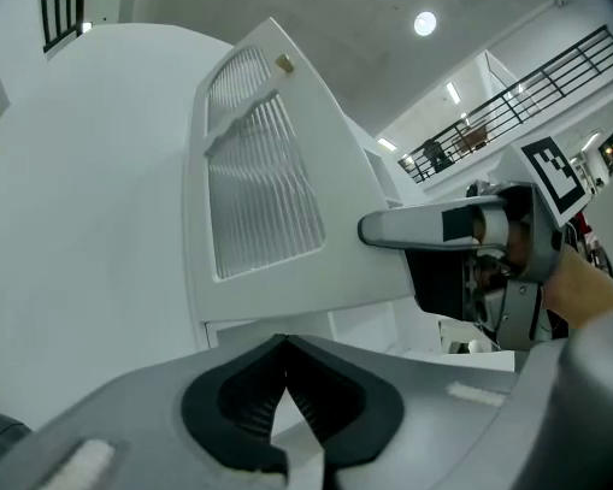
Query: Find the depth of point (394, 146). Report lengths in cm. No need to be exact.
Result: The range from the camera to point (394, 146) is 535 cm.
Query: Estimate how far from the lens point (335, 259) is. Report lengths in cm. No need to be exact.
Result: Along the camera's viewing axis, point (335, 259) is 16 cm out.
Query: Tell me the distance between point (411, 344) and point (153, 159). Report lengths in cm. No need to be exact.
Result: The Euclidean distance from point (411, 344) to point (153, 159) measures 150 cm.
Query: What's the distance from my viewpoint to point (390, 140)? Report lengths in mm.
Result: Point (390, 140) sits 5298 mm from the camera.
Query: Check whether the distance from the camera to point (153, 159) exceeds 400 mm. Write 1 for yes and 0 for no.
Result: 1
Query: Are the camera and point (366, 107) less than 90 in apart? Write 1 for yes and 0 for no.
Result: 0
